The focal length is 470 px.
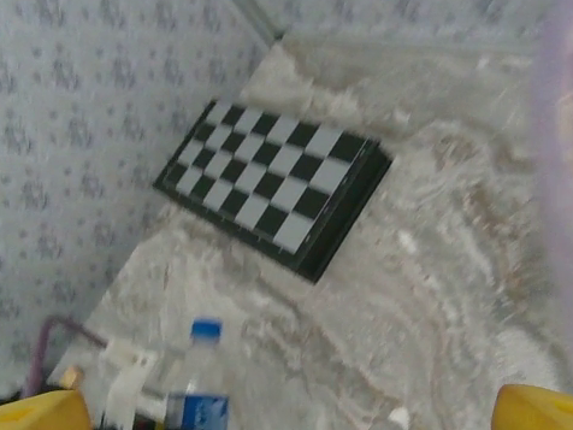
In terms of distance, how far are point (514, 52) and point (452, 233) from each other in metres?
0.240

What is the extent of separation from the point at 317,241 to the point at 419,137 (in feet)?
0.586

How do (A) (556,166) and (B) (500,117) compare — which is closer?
(A) (556,166)

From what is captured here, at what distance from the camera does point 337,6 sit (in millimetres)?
721

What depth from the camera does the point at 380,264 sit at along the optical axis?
510 millimetres

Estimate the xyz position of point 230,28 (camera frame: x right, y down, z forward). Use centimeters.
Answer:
(-9.9, -33.0, 84.2)

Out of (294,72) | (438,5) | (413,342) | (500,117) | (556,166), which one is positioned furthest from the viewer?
(294,72)

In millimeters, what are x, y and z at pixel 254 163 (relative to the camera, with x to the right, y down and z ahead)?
(-44, -70, 646)

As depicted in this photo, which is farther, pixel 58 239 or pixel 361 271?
pixel 58 239

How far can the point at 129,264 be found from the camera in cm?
76.7

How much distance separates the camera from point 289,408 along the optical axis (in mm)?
486

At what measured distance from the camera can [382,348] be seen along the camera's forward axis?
0.463 metres

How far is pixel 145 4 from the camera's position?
73.2 centimetres

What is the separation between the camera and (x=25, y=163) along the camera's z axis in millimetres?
683

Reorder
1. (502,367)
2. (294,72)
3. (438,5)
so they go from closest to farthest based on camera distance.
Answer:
(502,367)
(438,5)
(294,72)

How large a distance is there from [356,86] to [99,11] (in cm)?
39.0

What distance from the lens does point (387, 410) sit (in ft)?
1.412

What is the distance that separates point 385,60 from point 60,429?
658mm

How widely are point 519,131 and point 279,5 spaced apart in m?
0.485

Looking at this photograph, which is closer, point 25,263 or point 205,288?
point 205,288

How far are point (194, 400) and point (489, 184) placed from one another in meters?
0.357

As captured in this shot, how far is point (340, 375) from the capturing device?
47.2cm

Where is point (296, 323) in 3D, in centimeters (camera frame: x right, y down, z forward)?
(1.2, 12.4, 53.2)
